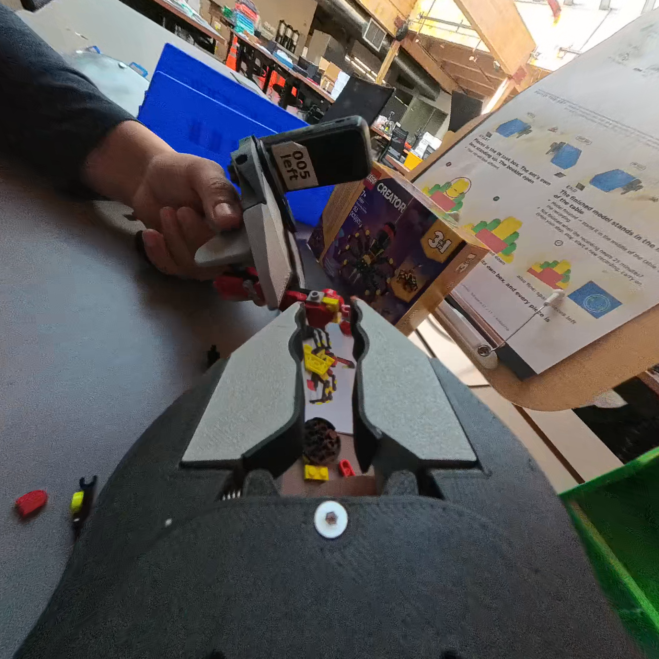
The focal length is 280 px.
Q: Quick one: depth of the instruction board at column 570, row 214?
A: It's 28.4 centimeters away.
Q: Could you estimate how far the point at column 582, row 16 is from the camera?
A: 451.5 centimeters from the camera.
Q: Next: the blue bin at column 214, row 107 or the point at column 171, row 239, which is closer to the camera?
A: the point at column 171, row 239
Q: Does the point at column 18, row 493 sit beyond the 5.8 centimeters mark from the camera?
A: Yes
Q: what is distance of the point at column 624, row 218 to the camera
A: The depth is 26.2 centimeters.
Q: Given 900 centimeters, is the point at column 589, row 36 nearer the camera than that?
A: Yes
